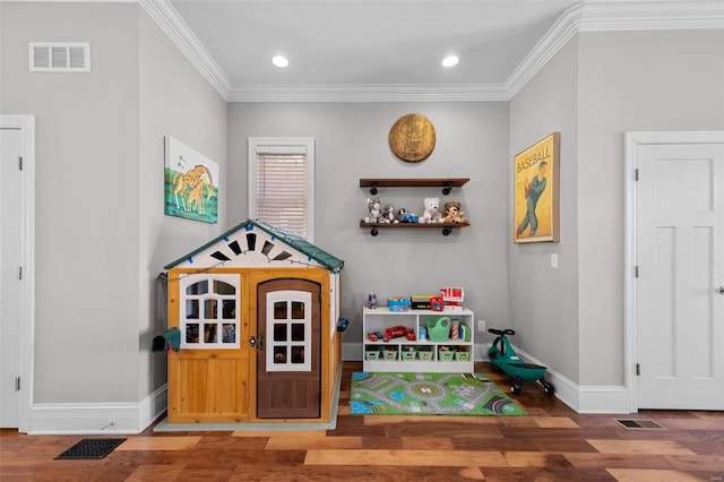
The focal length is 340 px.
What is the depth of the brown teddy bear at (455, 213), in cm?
366.5
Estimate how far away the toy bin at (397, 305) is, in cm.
352.1
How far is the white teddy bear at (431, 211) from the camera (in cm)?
368.6
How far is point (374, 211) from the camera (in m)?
3.688
